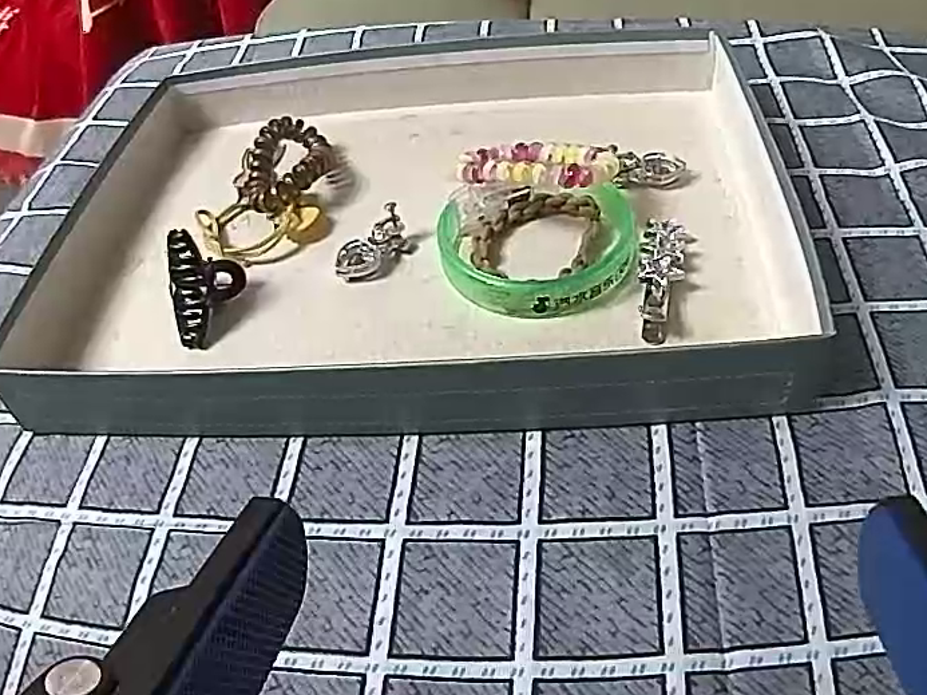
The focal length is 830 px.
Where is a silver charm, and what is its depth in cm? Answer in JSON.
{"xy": [367, 257], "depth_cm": 30.9}
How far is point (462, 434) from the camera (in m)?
0.26
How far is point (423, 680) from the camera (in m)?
0.20
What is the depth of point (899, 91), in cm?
40.2
